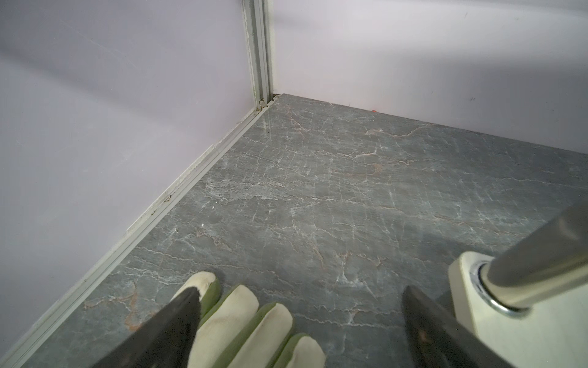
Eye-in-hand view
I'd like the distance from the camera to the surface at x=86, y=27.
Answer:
19.0 cm
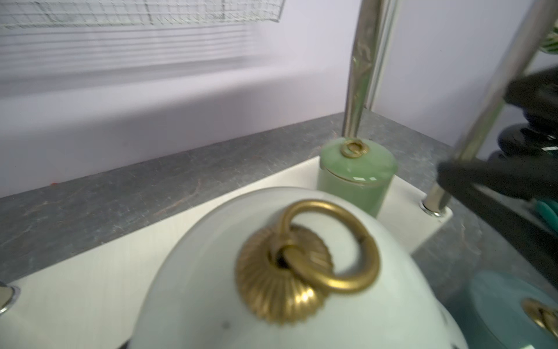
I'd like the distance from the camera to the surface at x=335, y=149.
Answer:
20.8 cm
